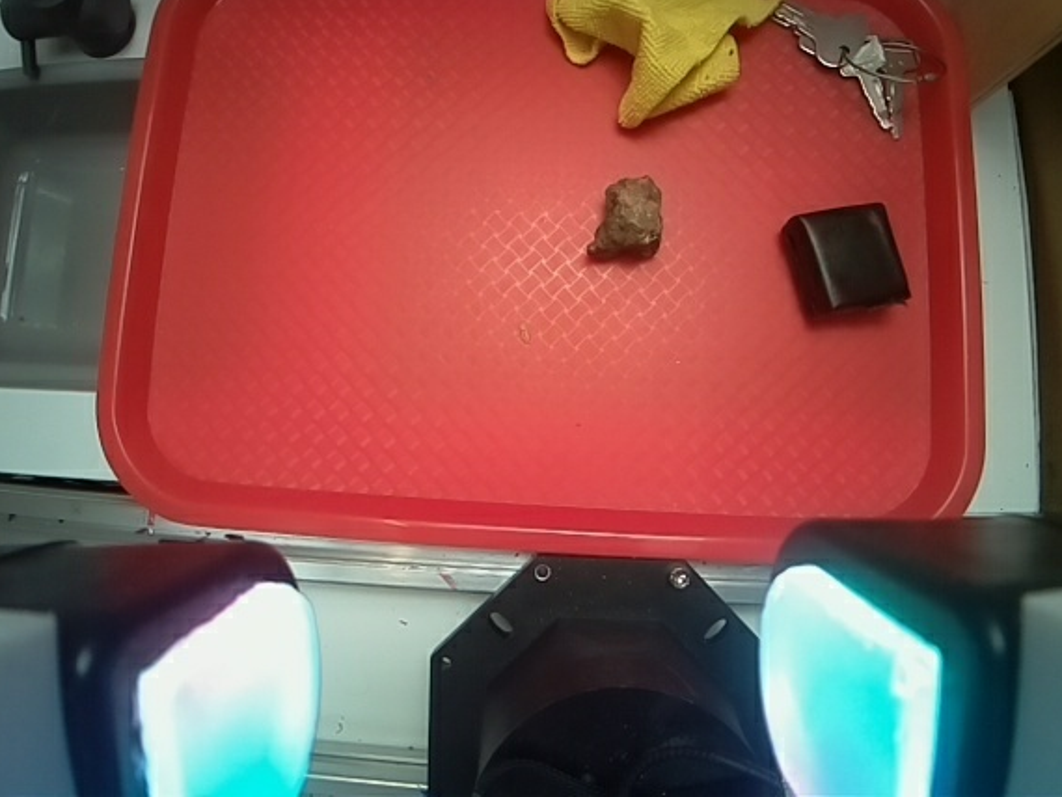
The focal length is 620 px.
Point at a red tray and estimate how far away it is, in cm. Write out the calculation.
Position in the image: (325, 462)
Endpoints: (121, 219), (977, 263)
Apparent span = √((977 − 121)² + (263 − 219)²) = 857 px
Real span ≈ 41.9 cm
Depth = focal length × real span ÷ apparent span = 620 × 41.9 ÷ 857 = 30.3 cm
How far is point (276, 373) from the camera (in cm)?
29.8
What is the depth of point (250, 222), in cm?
30.6
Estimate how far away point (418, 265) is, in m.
0.303
